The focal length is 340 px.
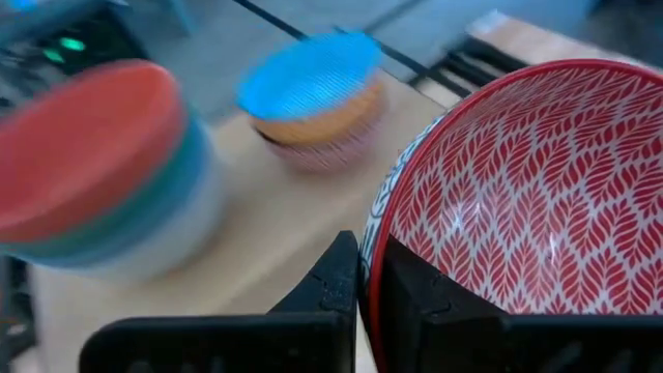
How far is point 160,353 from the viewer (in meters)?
0.036

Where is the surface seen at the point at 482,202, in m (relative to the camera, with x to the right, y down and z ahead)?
(0.058, 0.005, 0.132)

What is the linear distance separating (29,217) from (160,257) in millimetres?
80

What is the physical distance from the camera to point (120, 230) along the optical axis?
0.653 ft

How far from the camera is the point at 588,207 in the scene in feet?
0.447

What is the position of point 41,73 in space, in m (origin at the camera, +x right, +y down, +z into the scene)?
(-1.825, -0.727, 2.071)

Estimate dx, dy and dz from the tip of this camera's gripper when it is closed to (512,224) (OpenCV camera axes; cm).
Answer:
(6.3, -0.5, 2.7)

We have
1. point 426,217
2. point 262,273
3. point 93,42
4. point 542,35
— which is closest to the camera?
point 426,217

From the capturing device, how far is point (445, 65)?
587mm

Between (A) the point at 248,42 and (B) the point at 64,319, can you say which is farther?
(A) the point at 248,42

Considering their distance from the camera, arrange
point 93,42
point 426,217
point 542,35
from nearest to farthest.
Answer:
point 426,217 < point 542,35 < point 93,42

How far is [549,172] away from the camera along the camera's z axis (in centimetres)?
13.4

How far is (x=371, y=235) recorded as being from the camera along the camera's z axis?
0.089 meters

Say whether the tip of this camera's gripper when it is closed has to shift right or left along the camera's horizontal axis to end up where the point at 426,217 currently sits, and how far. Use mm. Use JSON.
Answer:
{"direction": "right", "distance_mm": 23}

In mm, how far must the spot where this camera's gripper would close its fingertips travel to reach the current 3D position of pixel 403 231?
16

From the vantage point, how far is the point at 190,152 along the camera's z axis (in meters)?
0.234

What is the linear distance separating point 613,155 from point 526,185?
0.112ft

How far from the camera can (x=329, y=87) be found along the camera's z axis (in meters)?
0.303

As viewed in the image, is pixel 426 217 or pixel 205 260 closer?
pixel 426 217

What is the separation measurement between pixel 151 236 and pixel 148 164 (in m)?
0.050

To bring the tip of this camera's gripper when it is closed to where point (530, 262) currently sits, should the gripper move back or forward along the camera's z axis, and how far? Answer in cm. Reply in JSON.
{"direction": "forward", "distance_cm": 2.8}

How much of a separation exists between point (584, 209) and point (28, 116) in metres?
0.359

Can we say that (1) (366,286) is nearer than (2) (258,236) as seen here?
Yes

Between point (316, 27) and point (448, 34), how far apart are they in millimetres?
891

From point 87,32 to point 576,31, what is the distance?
9.331 feet

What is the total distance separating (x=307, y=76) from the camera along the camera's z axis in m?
0.314

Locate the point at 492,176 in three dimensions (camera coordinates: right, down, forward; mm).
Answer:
(62, -5, 131)
